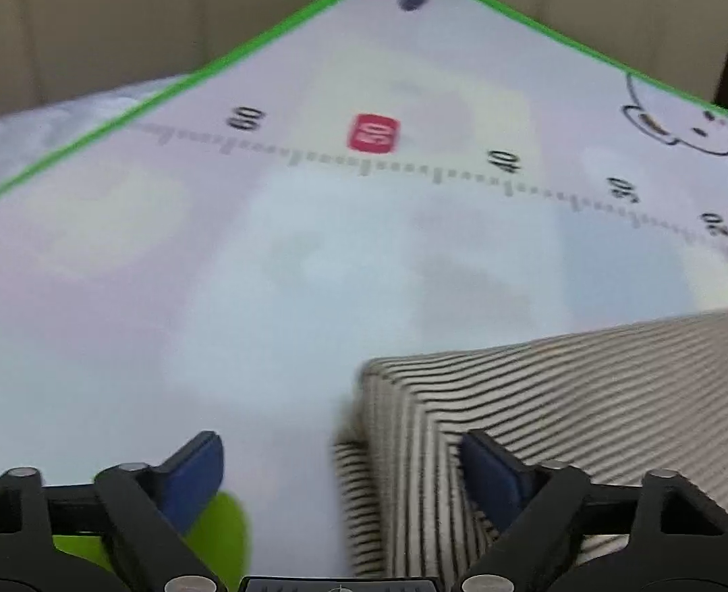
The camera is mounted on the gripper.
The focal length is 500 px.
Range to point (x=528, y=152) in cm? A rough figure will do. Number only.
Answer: 38
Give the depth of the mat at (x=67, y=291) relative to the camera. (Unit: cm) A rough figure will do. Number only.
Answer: 24
